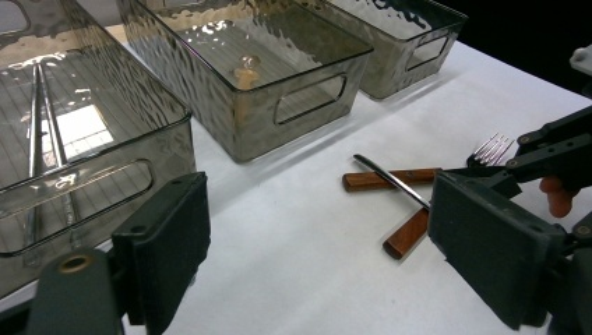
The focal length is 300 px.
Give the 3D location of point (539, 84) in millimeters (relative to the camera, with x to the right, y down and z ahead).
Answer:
(372, -127, 459)

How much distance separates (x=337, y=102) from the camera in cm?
30.1

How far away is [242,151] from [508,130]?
321 mm

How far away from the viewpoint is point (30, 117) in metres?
0.27

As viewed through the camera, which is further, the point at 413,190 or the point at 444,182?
the point at 413,190

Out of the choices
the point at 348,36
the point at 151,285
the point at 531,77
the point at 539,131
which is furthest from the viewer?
the point at 531,77

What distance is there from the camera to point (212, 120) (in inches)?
10.47

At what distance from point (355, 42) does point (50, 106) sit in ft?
0.97

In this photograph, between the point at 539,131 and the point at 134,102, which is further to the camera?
the point at 134,102

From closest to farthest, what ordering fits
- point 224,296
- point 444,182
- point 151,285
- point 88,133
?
point 151,285 → point 444,182 → point 224,296 → point 88,133

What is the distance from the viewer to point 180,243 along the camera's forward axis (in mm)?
76

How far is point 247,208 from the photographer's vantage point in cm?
23.7

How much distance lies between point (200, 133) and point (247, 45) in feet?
0.60

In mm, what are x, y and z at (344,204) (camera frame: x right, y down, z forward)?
(40, 31, 253)

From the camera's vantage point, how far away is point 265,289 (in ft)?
0.65

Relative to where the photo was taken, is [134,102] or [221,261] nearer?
[221,261]

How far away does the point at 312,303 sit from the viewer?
0.639 feet

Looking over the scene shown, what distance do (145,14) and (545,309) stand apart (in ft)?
1.12

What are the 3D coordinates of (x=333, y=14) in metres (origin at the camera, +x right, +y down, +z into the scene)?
(0.043, -0.180, 0.355)

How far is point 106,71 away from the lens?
301 millimetres

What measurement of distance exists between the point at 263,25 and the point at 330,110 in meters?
0.18

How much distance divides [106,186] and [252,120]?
0.12m

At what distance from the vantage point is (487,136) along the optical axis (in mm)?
346
